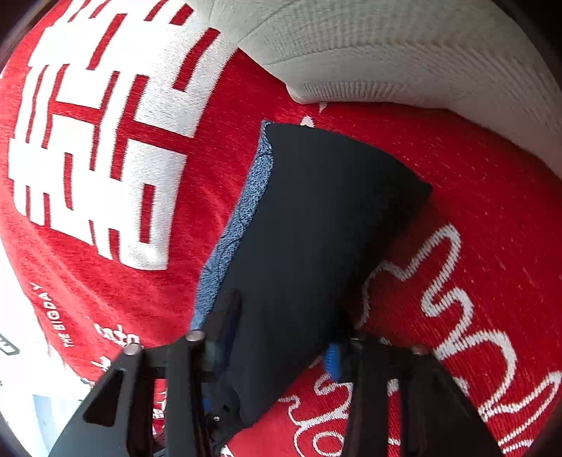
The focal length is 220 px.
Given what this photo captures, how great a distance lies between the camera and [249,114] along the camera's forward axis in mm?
200

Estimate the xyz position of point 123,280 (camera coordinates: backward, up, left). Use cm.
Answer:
(-27.3, -6.5, 24.2)

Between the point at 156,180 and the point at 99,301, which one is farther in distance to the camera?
the point at 99,301

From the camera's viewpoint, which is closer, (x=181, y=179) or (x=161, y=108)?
(x=161, y=108)

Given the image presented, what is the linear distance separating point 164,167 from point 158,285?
0.186 m

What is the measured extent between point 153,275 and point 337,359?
29.7 cm

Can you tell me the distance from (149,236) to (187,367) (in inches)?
9.41

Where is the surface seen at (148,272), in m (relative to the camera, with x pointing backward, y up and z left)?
(-0.279, -0.051, 0.194)

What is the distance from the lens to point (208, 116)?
0.632 ft

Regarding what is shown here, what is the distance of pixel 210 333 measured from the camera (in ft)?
0.263

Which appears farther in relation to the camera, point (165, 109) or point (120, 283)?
point (120, 283)

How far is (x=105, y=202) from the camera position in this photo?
8.17 inches

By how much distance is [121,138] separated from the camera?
176 mm

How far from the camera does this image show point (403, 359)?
64mm

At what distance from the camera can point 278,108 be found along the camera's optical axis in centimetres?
19.7

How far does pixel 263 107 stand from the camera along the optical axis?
196mm

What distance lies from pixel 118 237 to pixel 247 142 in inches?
8.37
